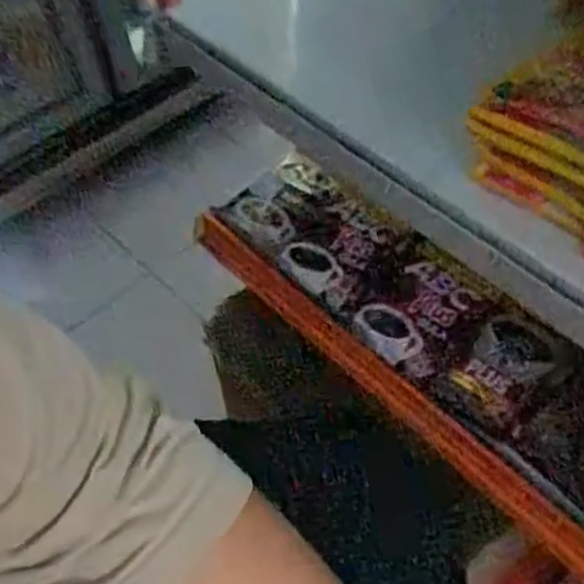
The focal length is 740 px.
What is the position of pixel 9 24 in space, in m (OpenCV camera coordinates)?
(-0.258, -0.244, 0.683)

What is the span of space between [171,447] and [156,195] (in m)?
0.565

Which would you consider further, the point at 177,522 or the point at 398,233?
the point at 398,233

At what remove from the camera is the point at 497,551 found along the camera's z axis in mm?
710

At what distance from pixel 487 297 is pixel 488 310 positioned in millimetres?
11

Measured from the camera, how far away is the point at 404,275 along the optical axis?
576 millimetres

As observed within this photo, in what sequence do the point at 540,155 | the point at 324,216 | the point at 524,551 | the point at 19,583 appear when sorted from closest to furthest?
the point at 19,583
the point at 540,155
the point at 324,216
the point at 524,551

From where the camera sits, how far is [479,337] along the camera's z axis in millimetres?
551

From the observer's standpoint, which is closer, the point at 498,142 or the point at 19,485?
the point at 19,485

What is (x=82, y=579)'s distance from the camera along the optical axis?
1.056 ft

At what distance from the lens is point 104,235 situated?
86.3 centimetres

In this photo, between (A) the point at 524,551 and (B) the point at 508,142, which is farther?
(A) the point at 524,551

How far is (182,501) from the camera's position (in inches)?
13.00

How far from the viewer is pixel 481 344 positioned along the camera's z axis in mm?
550

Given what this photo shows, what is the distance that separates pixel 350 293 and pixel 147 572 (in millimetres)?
304

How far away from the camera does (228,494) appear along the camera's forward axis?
1.135ft

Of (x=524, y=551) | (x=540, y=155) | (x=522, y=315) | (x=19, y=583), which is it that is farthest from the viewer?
(x=524, y=551)

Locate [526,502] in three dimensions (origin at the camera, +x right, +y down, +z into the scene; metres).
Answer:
(0.166, 0.149, 0.520)

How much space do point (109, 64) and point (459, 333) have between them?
393 millimetres

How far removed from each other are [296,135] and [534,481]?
0.291 meters

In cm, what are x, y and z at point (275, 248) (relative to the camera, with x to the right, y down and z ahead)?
(-1.3, -3.5, 61.3)

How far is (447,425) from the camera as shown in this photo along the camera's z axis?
55.1cm

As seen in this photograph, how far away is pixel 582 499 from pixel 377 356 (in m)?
0.176
